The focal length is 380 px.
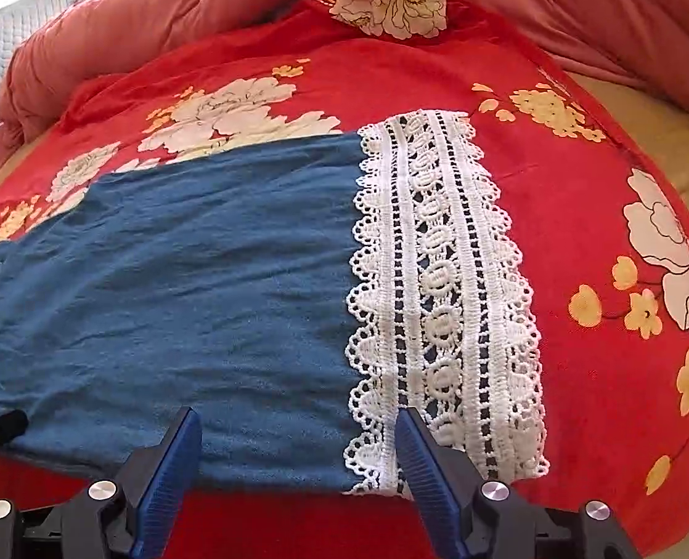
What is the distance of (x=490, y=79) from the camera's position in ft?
0.931

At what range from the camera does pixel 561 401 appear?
0.384 feet

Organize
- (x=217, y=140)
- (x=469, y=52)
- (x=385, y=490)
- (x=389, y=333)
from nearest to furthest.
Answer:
(x=385, y=490), (x=389, y=333), (x=217, y=140), (x=469, y=52)

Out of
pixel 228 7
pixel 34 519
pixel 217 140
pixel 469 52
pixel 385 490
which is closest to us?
pixel 34 519

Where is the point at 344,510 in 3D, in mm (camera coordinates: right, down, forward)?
(2, 75, 108)

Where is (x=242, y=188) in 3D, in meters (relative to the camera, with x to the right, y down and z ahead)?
(-0.061, -0.057, 0.221)

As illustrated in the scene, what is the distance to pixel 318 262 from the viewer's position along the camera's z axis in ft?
0.522

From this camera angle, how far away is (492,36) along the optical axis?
367 mm

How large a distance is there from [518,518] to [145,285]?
0.182 meters

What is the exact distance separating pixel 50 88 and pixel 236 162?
76.8 cm

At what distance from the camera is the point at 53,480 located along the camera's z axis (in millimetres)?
117

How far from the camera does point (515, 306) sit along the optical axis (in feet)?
0.411

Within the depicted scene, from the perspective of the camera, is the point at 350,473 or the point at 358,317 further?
the point at 358,317

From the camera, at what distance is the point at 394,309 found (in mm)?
137

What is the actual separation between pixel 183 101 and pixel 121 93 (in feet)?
0.668

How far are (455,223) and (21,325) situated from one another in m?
0.256

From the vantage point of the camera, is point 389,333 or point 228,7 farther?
point 228,7

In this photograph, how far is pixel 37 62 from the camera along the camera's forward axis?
1.749 feet

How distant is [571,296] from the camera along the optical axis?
0.137 metres

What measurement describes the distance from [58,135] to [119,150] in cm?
33.4

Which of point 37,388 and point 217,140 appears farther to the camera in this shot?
point 217,140

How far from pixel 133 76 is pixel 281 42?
26.5cm

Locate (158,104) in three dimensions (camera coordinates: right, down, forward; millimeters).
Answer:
(-256, -261, 454)
